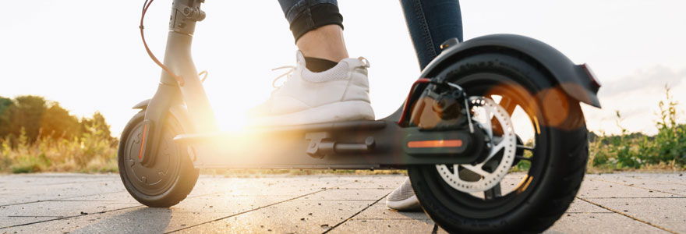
the scooter deck at [324, 146] further than 60 cm from cam
Answer: Yes
i need the depth for the surface at [362, 136]
Answer: 104.7 cm
Please tell me the depth of the scooter rear fender at [533, 53] as seen from the camera.
Answer: 89.2 cm
Need depth of the shoe sole at [322, 115] from the camera.
Answer: 110.4 cm
